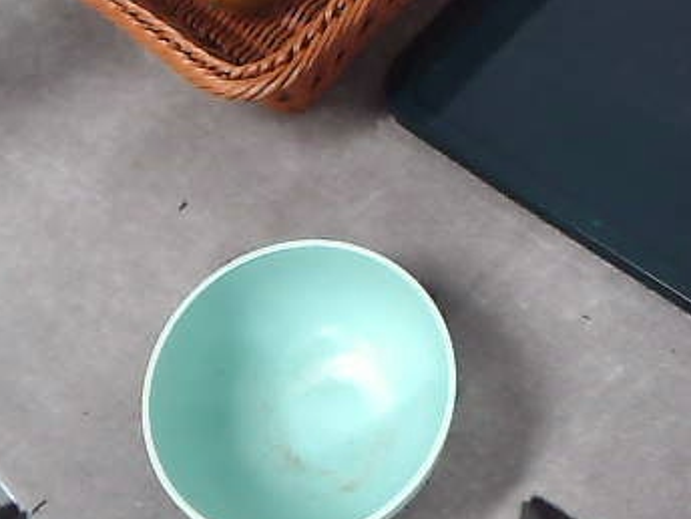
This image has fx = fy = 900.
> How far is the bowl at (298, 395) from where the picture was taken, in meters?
0.382 meters.
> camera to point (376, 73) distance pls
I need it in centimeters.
45.5 centimeters.
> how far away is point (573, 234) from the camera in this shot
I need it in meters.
0.390 meters.
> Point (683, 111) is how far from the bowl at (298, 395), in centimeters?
20.3 centimeters.
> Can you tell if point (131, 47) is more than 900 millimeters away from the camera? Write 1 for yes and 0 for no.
0
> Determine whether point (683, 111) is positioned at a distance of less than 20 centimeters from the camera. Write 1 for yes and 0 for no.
0
